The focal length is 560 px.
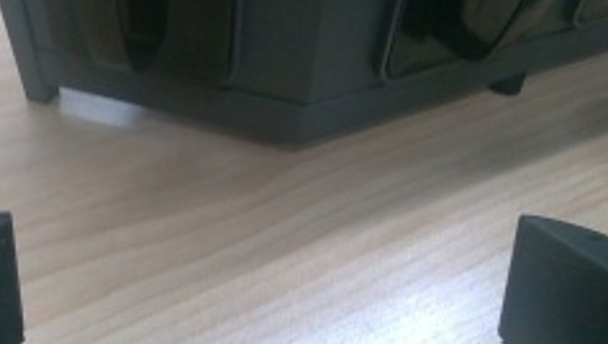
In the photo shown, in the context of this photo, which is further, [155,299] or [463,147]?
[463,147]

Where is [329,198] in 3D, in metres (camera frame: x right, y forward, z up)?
(0.008, 0.203, -0.010)

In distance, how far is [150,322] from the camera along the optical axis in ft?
0.52

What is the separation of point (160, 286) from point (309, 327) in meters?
0.05

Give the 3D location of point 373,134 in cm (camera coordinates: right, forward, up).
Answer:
(2.7, 23.3, 1.5)

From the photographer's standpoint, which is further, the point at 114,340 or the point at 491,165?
the point at 491,165

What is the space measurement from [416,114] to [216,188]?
9.4 centimetres

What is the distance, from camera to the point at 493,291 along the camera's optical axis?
0.18 meters

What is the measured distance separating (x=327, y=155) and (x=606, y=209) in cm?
9.9

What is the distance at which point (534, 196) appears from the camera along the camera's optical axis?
8.47 inches

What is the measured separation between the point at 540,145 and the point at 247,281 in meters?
0.14

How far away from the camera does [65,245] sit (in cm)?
17.7

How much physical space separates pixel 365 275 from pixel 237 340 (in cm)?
4.7

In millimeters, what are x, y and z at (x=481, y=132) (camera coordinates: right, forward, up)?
(70, 240, 15)

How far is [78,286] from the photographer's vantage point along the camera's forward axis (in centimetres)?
16.6

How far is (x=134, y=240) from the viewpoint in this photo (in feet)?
0.59

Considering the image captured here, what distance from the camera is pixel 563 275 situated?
0.09m

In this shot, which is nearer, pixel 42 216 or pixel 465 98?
pixel 42 216

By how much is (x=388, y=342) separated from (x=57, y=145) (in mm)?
145

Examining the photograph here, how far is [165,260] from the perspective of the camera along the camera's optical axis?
0.17 m

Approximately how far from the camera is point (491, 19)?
7.54 inches
